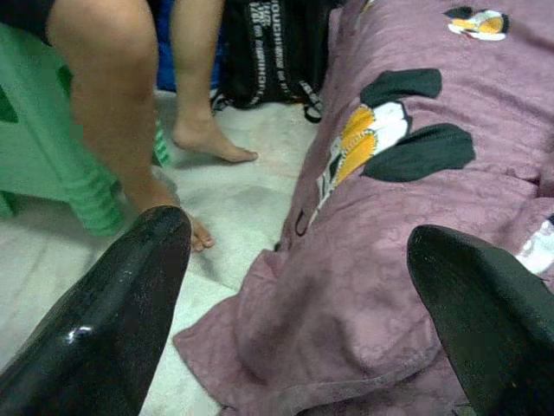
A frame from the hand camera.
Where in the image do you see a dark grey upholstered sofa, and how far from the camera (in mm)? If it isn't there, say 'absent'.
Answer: absent
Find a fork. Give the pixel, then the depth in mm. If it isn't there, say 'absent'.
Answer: absent
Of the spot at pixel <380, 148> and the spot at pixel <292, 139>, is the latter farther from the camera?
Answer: yep
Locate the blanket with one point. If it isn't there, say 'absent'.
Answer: <416, 217>
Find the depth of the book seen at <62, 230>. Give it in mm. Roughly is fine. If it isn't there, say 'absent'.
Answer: absent
